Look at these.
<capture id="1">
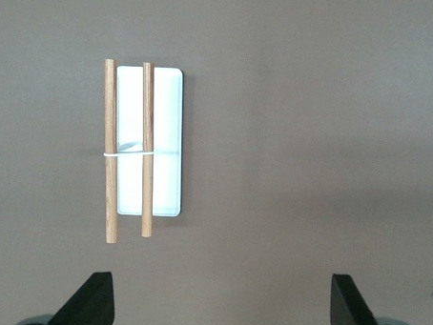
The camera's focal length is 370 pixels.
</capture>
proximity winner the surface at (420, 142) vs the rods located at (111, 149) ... the rods located at (111, 149)
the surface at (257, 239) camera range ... 24.7 inches
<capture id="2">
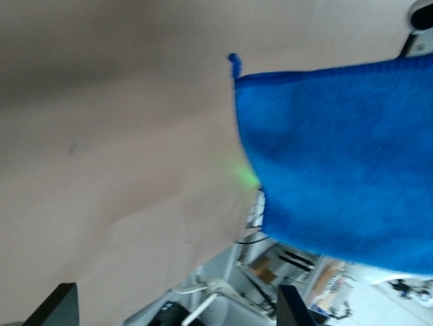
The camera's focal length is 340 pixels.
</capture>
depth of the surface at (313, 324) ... 4.7 inches
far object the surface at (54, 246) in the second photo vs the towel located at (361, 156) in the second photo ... the surface at (54, 246) in the second photo
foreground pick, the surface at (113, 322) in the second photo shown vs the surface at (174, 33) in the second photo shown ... the surface at (174, 33) in the second photo shown
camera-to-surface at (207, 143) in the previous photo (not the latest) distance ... 24.0 inches
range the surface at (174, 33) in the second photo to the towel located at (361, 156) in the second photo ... 14.5 inches
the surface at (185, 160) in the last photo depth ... 26.5 inches
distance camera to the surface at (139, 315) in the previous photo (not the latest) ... 26.0 inches
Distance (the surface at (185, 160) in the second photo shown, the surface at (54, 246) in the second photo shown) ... 11.2 inches
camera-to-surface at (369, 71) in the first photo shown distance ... 22.7 inches
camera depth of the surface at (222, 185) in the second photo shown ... 32.9 inches
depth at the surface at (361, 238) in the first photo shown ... 24.2 inches
